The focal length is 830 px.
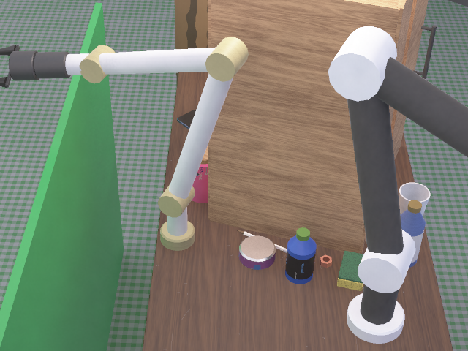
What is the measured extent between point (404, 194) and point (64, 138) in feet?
2.712

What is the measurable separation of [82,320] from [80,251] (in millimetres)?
205

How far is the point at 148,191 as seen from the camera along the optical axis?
3.385m

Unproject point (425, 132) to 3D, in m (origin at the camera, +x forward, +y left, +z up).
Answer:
(3.740, -0.862, 0.192)

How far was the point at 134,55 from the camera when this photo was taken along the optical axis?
177.1 centimetres

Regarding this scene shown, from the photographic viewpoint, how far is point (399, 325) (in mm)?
1755

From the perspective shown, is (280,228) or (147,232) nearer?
(280,228)

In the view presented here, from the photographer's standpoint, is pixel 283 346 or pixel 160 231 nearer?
pixel 283 346

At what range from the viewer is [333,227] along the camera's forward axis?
76.03 inches

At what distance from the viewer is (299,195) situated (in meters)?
1.904

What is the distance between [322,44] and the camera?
1644 mm

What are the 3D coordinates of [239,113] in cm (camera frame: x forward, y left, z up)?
(181.2, -1.2, 13.4)

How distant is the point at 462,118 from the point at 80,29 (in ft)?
10.721

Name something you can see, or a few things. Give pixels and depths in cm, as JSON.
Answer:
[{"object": "sponge", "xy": [350, 271], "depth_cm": 187.5}]

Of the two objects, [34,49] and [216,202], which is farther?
[34,49]

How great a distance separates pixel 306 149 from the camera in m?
1.817

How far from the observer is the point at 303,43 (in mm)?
1656

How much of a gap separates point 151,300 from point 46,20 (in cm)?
293.8
